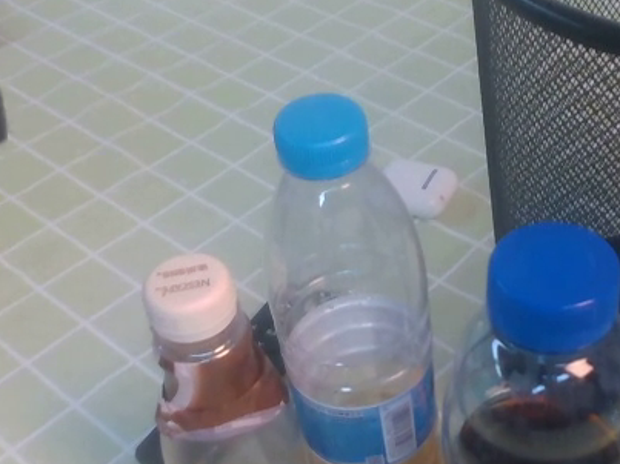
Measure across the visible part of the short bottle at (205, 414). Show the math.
True size ≈ 5.1 cm
Opposite edges: (159, 426), (287, 394)
Size in pixels = √((287 - 159)² + (426 - 394)²) = 132 px
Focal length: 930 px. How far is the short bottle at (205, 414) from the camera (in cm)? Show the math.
Depth = focal length × true size / size in pixels = 930 × 5.1 / 132 = 35.9 cm
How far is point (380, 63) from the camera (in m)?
0.775
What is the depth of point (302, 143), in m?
0.306
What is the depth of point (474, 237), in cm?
61.3
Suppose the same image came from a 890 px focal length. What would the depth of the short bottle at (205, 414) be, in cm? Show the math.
Depth = focal length × true size / size in pixels = 890 × 5.1 / 132 = 34.4 cm
